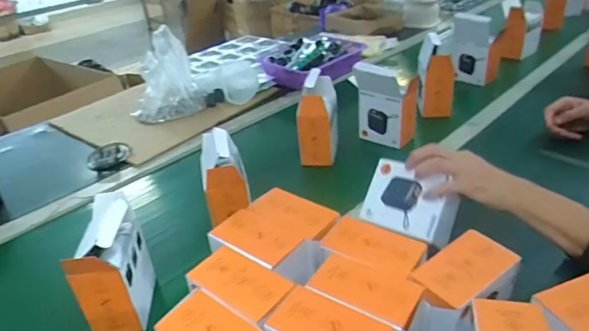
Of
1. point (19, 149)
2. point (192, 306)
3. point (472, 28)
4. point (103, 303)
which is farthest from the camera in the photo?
point (472, 28)

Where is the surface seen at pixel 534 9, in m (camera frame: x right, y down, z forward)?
(0.739, -0.480, 1.363)

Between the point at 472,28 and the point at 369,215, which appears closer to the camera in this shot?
the point at 369,215

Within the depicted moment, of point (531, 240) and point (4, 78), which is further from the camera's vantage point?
point (4, 78)

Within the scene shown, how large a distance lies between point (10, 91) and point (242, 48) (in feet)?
3.493

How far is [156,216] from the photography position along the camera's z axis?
79.1 centimetres

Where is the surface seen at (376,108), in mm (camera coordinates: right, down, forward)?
(171, -119, 929)

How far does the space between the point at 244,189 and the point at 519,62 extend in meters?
1.100

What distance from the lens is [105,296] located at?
1.750ft

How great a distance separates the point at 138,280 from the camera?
1.878 feet

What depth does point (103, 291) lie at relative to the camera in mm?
530

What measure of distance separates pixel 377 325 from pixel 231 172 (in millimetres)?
307

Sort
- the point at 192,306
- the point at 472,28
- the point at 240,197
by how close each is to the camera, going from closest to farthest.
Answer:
the point at 192,306, the point at 240,197, the point at 472,28

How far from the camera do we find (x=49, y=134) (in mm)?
1056

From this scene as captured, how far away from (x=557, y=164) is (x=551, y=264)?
14.99 inches

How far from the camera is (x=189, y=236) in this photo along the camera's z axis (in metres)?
0.751

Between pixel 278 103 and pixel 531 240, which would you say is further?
pixel 278 103

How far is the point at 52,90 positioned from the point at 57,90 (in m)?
0.022

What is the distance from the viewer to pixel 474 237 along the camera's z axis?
1.656ft

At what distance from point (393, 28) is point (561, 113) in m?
0.930

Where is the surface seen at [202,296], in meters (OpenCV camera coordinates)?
(-0.099, 0.141, 0.477)

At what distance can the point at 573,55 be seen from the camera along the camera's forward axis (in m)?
1.304

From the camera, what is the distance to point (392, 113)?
2.996 ft
